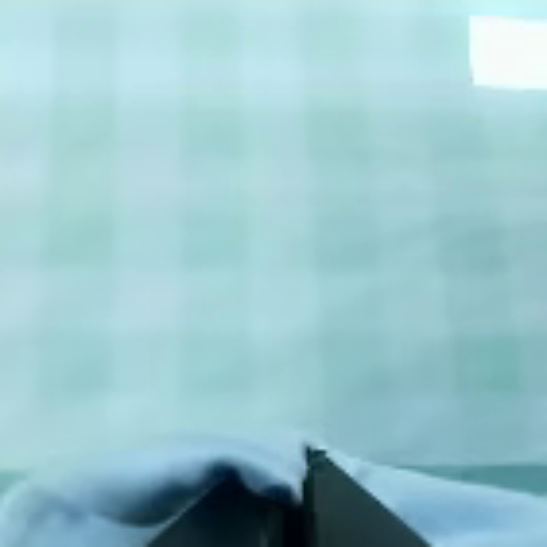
- What's the camera's distance to point <498, 60>? Reply in plain English.
- I'd say 62.5 centimeters.
- Does the camera see point <331, 347> at a greater distance than point <281, 29>? (Y/N)
- N
- Camera-to-point <444, 316> range? Reply in plain English.
- Close to 55.0 centimeters.
- i need the depth for point <207, 300>
Reply in plain English.
- Approximately 54.2 centimeters.
- Estimate how far from the lens point <533, 285> is. Reply in plain English.
- The camera is 56.3 centimeters from point <533, 285>.
- is the camera less than 70 centimeters away from point <285, 358>
(Y/N)
- Y
